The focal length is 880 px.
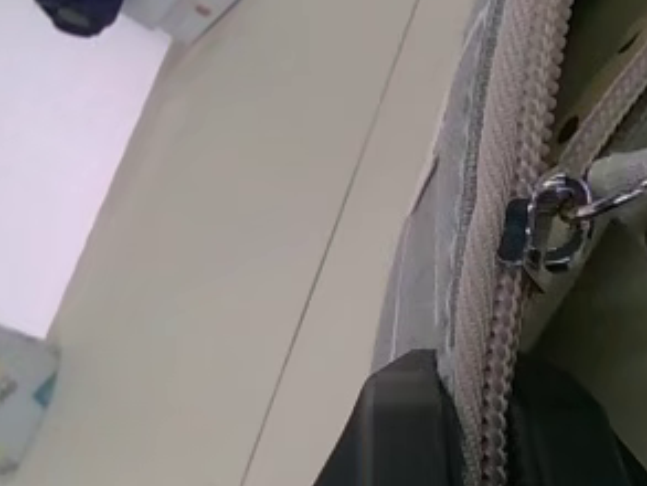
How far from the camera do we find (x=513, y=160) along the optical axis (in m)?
0.081

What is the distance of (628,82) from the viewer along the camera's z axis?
97 millimetres

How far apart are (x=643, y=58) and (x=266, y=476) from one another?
0.667 feet

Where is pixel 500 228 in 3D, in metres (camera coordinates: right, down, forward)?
(0.016, -0.001, 0.079)

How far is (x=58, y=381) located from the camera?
1.854 feet

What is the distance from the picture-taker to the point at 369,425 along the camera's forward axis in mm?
73

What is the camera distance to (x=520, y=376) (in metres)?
0.077

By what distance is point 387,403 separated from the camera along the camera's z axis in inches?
2.96

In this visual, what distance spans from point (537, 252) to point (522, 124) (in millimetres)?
12

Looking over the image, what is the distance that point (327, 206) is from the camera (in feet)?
1.037

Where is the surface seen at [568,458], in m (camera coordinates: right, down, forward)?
(0.020, 0.017, 0.069)

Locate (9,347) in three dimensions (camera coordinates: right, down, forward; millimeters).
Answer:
(-198, 67, 560)

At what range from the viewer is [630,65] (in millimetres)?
99

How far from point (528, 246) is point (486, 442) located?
0.72 inches

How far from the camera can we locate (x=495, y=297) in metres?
0.078
